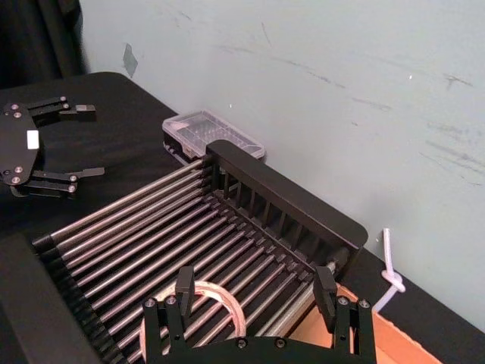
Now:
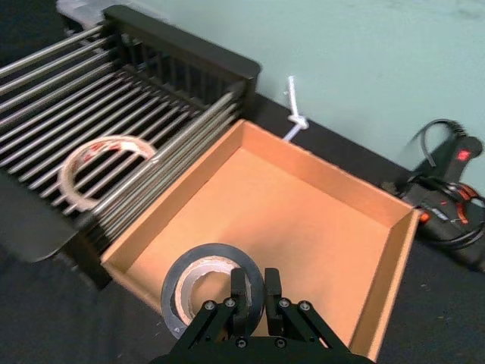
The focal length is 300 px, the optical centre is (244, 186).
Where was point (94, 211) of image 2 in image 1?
out of view
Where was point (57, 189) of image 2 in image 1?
[136, 339]
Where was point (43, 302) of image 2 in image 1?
out of view
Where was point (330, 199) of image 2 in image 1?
out of view
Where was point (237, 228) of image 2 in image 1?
out of view
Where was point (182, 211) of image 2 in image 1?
out of view
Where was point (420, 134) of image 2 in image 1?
out of view
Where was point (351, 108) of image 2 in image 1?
[461, 280]
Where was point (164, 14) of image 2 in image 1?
[257, 140]
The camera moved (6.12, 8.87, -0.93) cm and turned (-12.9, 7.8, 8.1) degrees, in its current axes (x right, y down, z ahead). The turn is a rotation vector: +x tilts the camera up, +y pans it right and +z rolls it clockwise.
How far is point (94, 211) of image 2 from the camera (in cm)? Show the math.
In image 1: out of view, so can't triangulate
Depth ≈ 19.9 cm
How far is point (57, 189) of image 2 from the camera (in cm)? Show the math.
In image 1: (136, 339)
Lens distortion: small
Corrected for the turn = (136, 339) rotated by (12.9, -7.8, -8.1) degrees = (117, 283)
Shift in y = 283 - 189 = 94 px
Pixels from centre = 283 - 186 = 97 px
Depth = (focal length · move down - pixels from centre · move ahead) / shift = (300 · 8.87 - 97 · (-0.93)) / 94 = (2661 - (-90.21)) / 94 = 2751.21 / 94 = 29.3 cm
